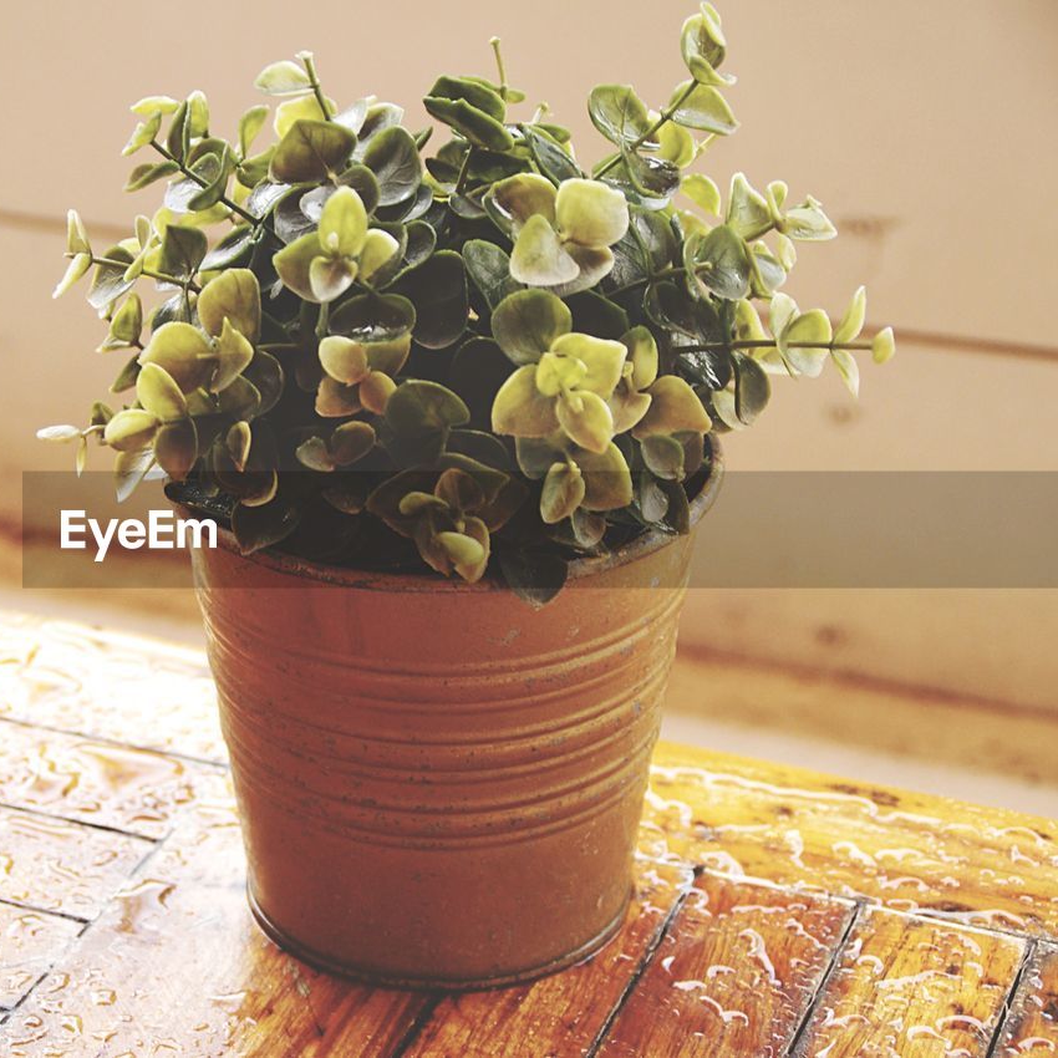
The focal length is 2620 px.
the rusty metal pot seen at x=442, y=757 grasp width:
104 millimetres.
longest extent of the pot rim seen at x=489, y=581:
116 millimetres.
